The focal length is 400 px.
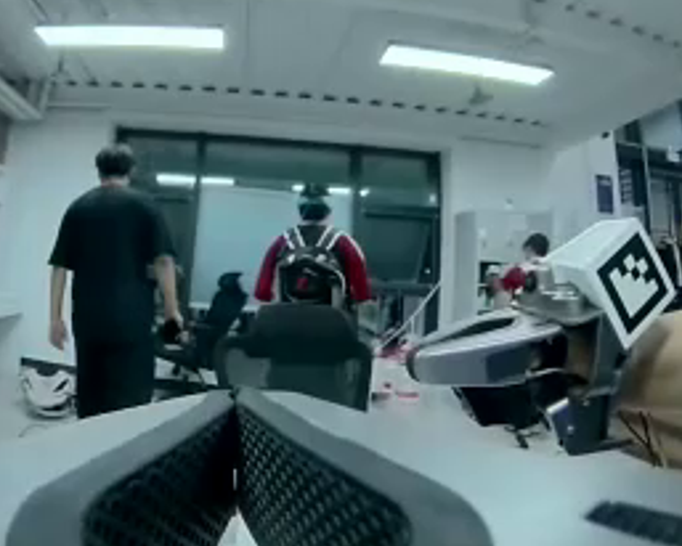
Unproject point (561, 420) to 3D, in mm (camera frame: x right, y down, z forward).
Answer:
(158, 106, 285)

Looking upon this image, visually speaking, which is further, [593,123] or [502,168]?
[502,168]

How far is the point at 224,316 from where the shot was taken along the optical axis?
3536 millimetres

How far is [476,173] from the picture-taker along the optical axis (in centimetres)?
436.8

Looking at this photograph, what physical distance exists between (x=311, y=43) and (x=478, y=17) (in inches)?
50.13

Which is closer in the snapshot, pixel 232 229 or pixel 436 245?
pixel 232 229

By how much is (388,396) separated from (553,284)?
11.694ft

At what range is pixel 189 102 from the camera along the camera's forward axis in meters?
3.544

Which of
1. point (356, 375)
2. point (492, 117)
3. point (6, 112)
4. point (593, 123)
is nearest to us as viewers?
point (356, 375)

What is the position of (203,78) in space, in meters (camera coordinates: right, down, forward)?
(-1.224, -1.815, 3.282)

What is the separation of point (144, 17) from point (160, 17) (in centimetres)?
11.8

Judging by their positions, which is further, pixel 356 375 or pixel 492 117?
pixel 492 117

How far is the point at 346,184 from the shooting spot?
4.341 metres

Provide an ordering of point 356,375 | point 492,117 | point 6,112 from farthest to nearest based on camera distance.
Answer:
point 492,117 > point 6,112 > point 356,375

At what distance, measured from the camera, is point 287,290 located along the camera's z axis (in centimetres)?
205.9

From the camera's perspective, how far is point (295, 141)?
4.198 m

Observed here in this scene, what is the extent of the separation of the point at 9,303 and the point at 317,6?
3.386 m

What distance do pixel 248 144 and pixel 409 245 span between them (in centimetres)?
207.4

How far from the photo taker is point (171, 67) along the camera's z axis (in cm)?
302.2

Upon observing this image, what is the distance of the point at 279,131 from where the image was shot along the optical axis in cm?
393.8

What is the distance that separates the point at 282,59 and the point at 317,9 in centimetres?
77.2

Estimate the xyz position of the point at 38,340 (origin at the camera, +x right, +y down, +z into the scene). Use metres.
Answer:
(-2.750, 0.763, 3.099)

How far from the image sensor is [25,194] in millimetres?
3054
